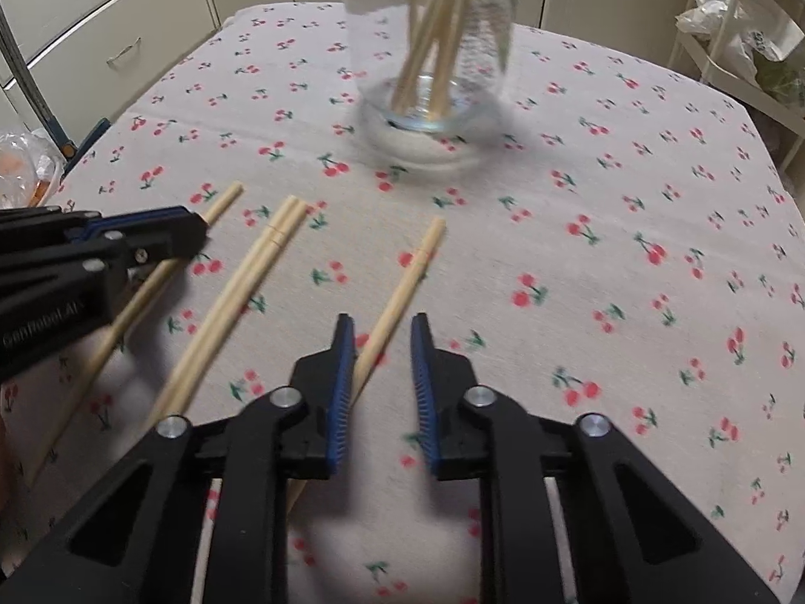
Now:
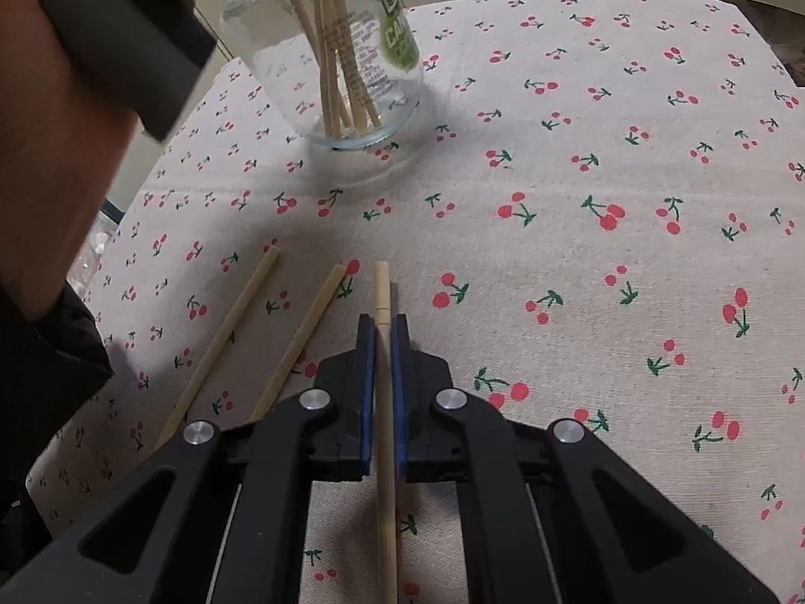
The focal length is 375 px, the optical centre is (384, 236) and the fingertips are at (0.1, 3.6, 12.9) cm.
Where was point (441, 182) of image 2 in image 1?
[513, 188]
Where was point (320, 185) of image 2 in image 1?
[377, 158]
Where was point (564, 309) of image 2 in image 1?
[623, 323]
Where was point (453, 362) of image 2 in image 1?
[533, 359]
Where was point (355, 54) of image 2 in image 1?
[459, 45]
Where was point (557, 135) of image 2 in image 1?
[611, 174]
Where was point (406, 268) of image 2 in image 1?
[483, 263]
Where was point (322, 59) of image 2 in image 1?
[418, 37]
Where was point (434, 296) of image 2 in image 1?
[514, 294]
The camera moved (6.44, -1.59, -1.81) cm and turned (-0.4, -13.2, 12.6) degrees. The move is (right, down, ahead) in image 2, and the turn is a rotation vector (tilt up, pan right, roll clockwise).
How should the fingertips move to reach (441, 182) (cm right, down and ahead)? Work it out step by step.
In image 1: (513, 188)
Lens distortion: small
With the camera's turn undone = (513, 188) rotated by (0.4, 13.2, -12.6) degrees = (603, 140)
Parallax in x = 603 - 441 = 162 px
Pixels from centre = 603 - 384 = 219 px
Depth = (focal length * move right - pixels from centre * move ahead) / parallax = (375 * 6.44 - 219 * (-1.81)) / 162 = (2415 - (-396.39)) / 162 = 2811.39 / 162 = 17.4 cm
Right of the camera = (x - centre x) * depth / focal length = (441 - 384) * 17.4 / 375 = 2.6 cm
Down from the camera = (y - centre y) * depth / focal length = (182 - 236) * 17.4 / 375 = -2.5 cm
Offset = (right, down, depth) - fingertips = (2.6, -2.5, 17.4) - (0.1, 3.6, 12.9) = (2.5, -6.1, 4.5) cm
Between the fingers? no
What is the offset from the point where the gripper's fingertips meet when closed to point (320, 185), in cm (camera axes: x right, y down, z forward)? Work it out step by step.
In image 1: (377, 158)
Lens distortion: small
With the camera's turn undone = (377, 158) rotated by (0.4, 13.2, -12.6) degrees = (446, 148)
Parallax in x = 446 - 320 = 126 px
Pixels from centre = 446 - 384 = 62 px
Depth = (focal length * move right - pixels from centre * move ahead) / parallax = (375 * 6.44 - 62 * (-1.81)) / 126 = (2415 - (-112.22)) / 126 = 2527.22 / 126 = 20.1 cm
Right of the camera = (x - centre x) * depth / focal length = (320 - 384) * 20.1 / 375 = -3.4 cm
Down from the camera = (y - centre y) * depth / focal length = (185 - 236) * 20.1 / 375 = -2.7 cm
Offset = (right, down, depth) - fingertips = (-3.4, -2.7, 20.1) - (0.1, 3.6, 12.9) = (-3.5, -6.3, 7.2) cm
Between the fingers? no
